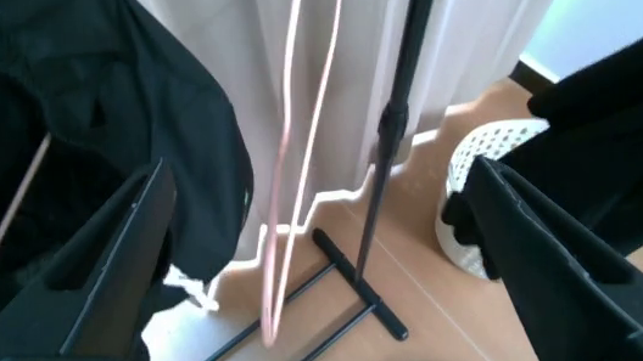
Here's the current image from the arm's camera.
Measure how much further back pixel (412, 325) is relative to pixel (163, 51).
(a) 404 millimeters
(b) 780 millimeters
b
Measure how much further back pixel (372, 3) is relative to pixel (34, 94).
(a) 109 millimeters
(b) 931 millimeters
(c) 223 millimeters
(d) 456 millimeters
d
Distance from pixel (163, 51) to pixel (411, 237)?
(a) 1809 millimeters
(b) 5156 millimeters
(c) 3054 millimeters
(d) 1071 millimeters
d
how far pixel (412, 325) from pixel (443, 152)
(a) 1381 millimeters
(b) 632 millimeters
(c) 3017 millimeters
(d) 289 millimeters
b
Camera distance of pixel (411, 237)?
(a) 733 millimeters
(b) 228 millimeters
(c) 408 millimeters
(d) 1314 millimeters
d
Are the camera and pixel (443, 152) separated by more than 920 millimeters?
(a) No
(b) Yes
b
